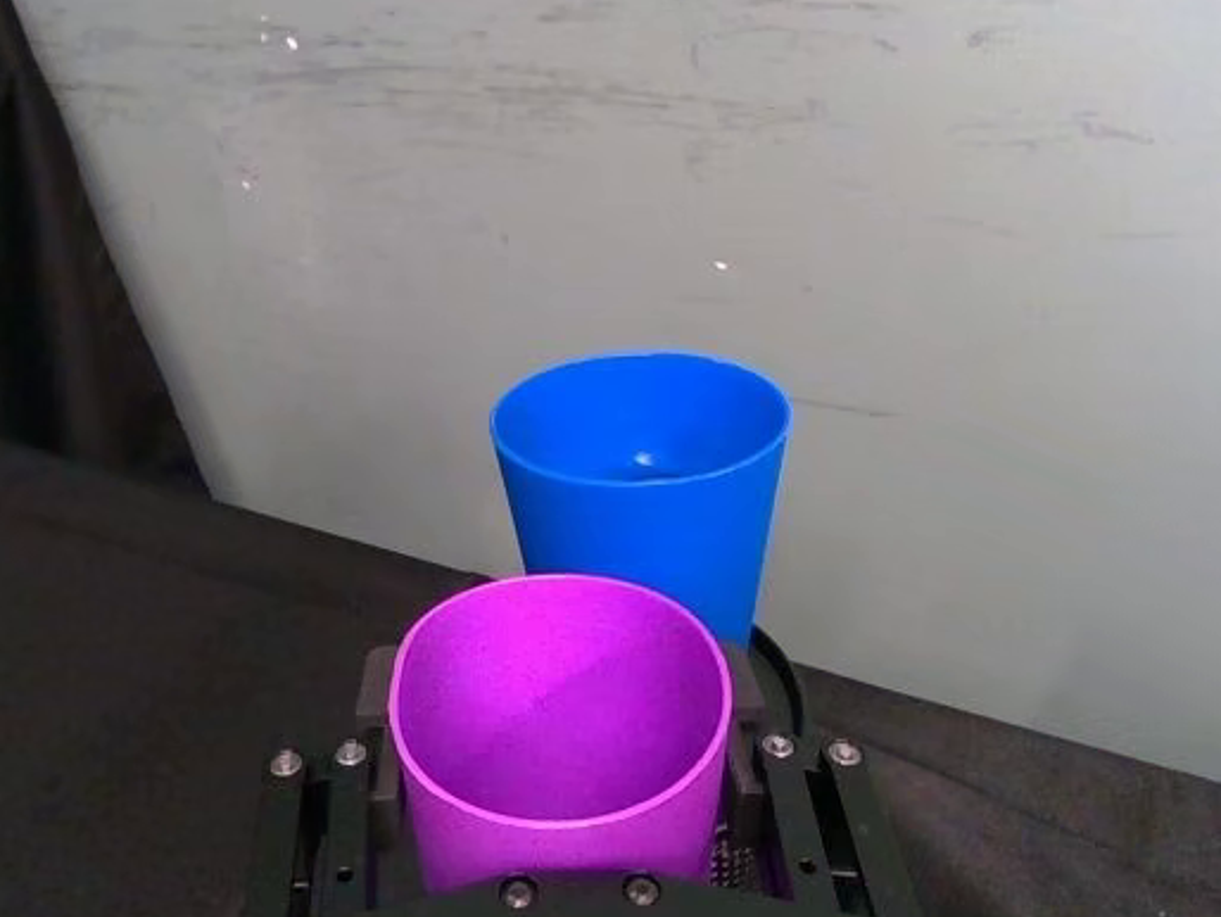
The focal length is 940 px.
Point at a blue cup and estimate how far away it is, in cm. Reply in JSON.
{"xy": [640, 457], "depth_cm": 22.6}
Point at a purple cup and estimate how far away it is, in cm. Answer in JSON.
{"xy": [561, 704], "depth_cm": 16.4}
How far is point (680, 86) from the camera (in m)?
0.547
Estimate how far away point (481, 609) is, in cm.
15.7
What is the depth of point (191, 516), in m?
0.496
